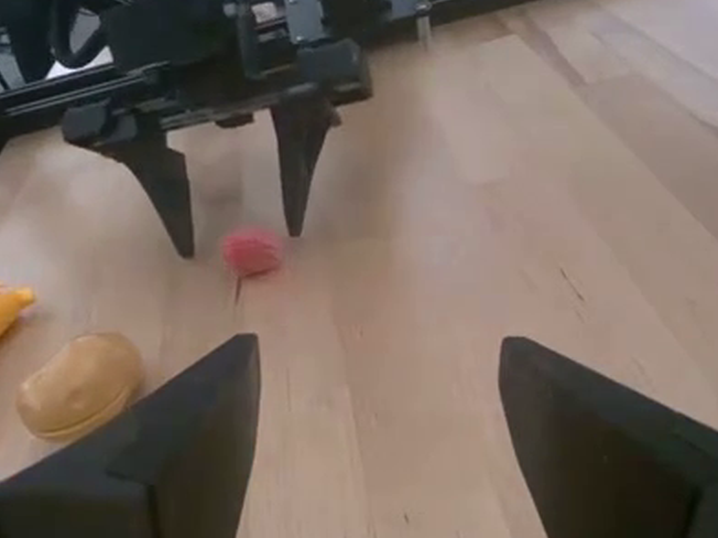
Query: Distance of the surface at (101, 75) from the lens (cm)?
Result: Around 55.2 cm.
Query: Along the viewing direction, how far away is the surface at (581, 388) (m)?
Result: 0.082 m or so.
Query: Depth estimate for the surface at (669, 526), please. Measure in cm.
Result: Around 6.4 cm.
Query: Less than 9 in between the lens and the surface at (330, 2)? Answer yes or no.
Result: No
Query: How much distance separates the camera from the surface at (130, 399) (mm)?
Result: Maybe 284 mm.
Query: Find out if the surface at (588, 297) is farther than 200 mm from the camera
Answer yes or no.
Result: Yes
